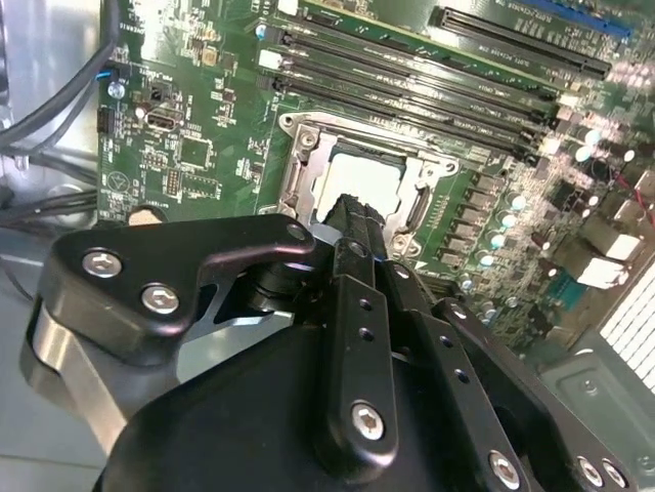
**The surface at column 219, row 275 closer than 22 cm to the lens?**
yes

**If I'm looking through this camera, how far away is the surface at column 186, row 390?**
around 6.2 cm

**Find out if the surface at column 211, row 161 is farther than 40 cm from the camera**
no

